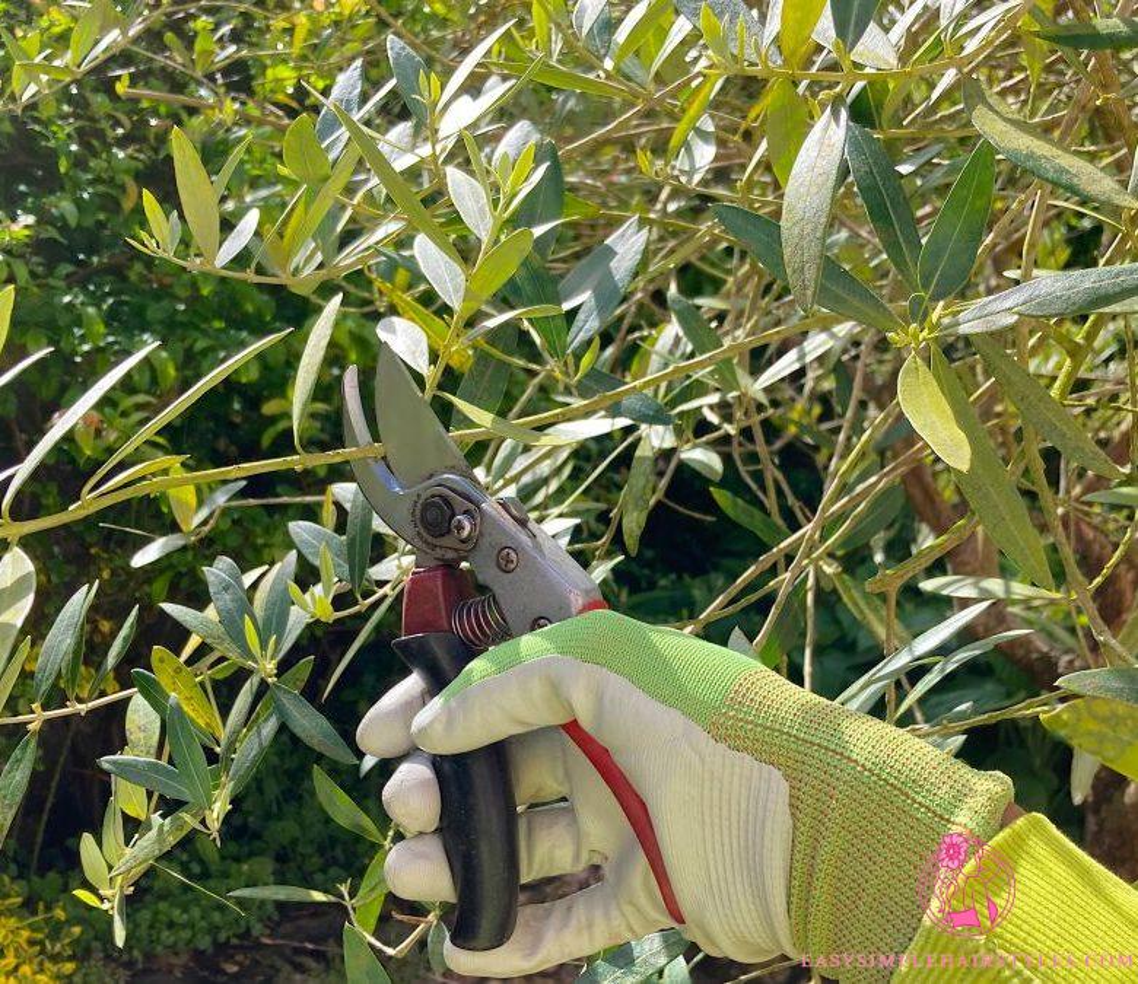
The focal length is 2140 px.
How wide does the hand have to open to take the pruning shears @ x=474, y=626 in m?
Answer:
0.070 m
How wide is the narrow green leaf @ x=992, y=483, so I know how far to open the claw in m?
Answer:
0.015 m
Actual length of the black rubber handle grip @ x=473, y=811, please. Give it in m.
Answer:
0.103 m
